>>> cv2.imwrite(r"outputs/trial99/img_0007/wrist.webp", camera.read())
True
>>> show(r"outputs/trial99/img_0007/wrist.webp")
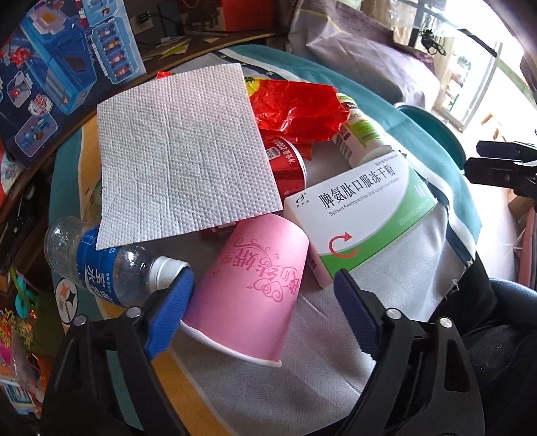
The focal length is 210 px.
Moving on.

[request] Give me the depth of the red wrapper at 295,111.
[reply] Its depth is about 18.4 centimetres.
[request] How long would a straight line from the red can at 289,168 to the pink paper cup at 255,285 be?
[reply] My estimate is 8.7 centimetres.
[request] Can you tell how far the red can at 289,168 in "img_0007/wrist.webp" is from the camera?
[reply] Approximately 14.7 centimetres.
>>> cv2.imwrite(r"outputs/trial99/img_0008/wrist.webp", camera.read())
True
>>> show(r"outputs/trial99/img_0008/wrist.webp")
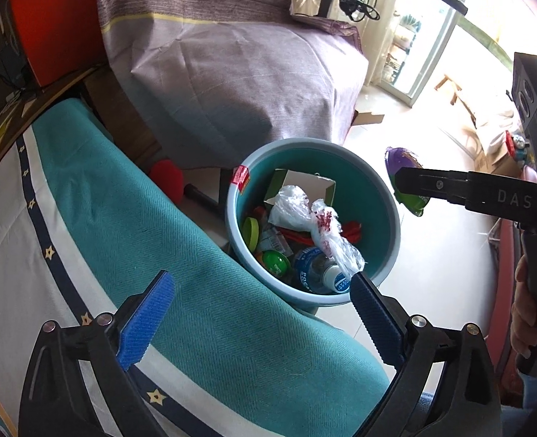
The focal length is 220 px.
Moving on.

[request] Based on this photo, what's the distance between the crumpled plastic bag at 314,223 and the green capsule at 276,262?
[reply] 8.3 centimetres or so.
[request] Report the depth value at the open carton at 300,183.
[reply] Depth: 31.7 centimetres.
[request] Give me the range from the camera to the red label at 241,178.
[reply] It's 27.3 centimetres away.
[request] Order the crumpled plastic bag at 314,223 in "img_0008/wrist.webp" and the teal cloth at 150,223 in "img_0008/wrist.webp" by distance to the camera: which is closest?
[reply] Pretty sure it's the teal cloth.
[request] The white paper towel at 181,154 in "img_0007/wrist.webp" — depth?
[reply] Approximately 14.0 centimetres.
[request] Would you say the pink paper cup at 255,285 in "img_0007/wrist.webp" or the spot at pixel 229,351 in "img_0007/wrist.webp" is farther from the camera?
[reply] The pink paper cup at 255,285 in "img_0007/wrist.webp" is further away.
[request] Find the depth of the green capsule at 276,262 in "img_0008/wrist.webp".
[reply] The depth is 31.0 centimetres.
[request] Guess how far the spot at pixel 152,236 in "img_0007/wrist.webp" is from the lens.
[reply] About 12.2 centimetres from the camera.
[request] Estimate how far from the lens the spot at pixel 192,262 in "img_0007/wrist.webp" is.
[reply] About 16.9 centimetres from the camera.
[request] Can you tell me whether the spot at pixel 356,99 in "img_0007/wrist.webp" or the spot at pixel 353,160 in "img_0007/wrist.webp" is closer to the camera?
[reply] That would be the spot at pixel 353,160 in "img_0007/wrist.webp".
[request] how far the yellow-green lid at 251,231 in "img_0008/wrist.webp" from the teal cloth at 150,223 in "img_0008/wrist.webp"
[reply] Around 15.8 centimetres, point to point.
